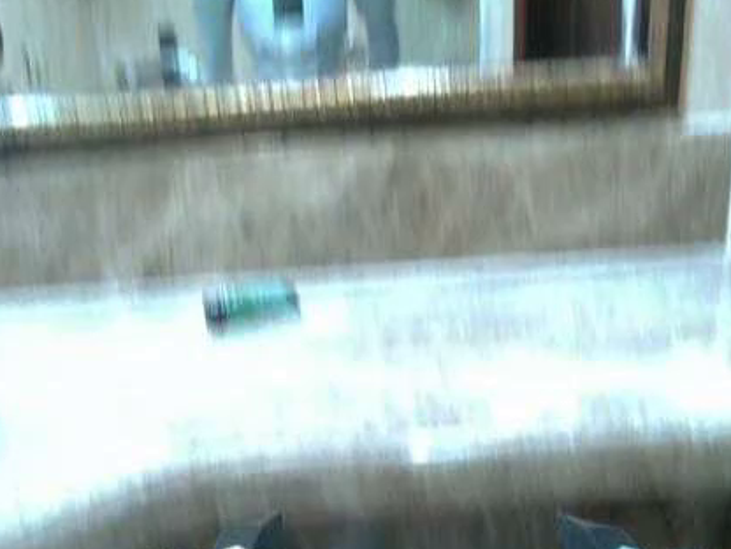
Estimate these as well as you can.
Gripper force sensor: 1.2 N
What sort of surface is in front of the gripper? It is a pale, shiny countertop that looks like stone, with a brownish front edge.
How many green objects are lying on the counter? There is one green object on the counter.
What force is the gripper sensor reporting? 1.2 N
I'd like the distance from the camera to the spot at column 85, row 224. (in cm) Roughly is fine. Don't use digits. Seventy-four centimetres
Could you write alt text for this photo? A motion-blurred view of a small green object on a brightly lit counter beneath a framed mirror.
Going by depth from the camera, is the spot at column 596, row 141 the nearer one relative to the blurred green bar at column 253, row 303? No
